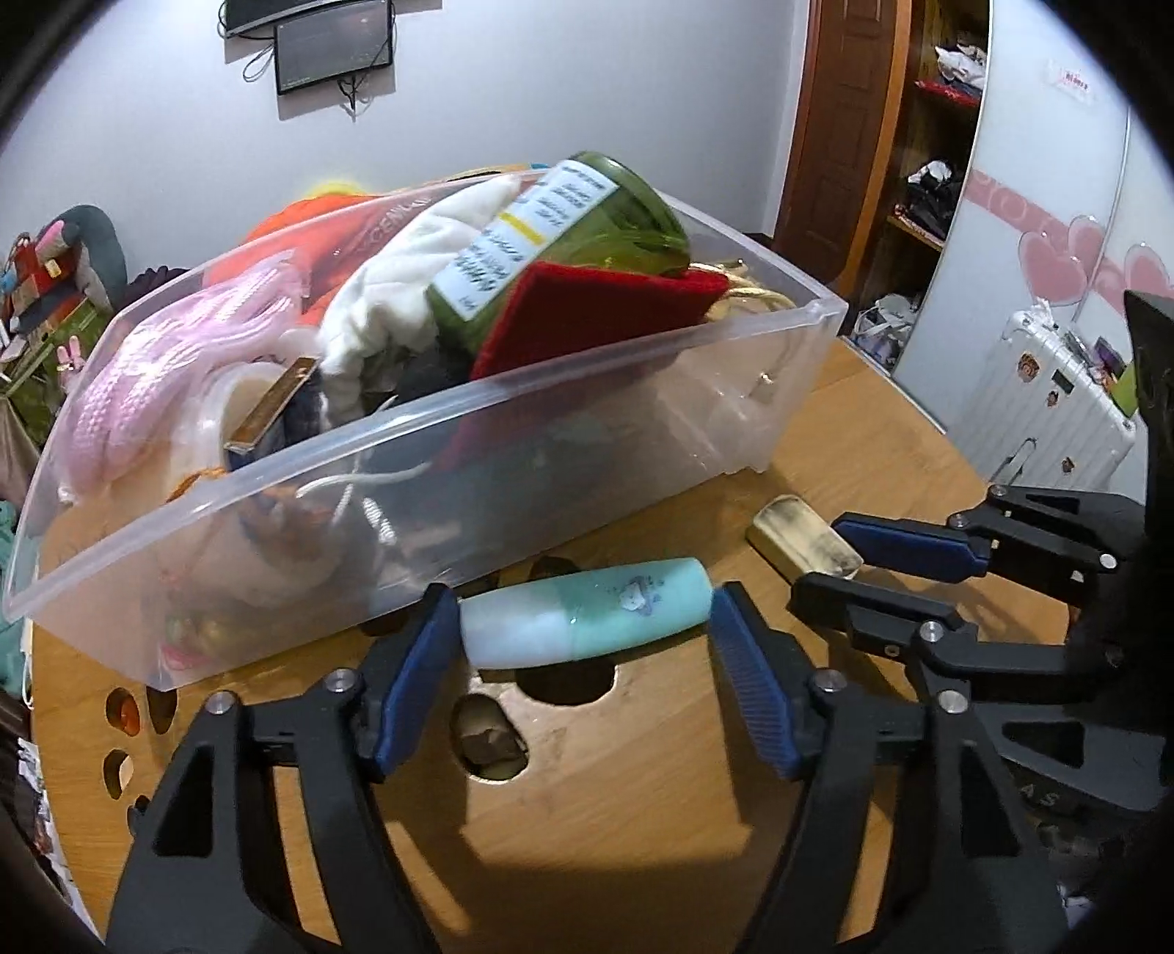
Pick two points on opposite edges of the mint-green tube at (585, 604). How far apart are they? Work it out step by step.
Real size: about 2.4 cm
Edges: (579, 572), (595, 658)
Apparent size = sqrt((595 - 579)^2 + (658 - 572)^2) = 87 px
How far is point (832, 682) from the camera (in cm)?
7.0
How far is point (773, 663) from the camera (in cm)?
7.9
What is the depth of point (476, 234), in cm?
12.1
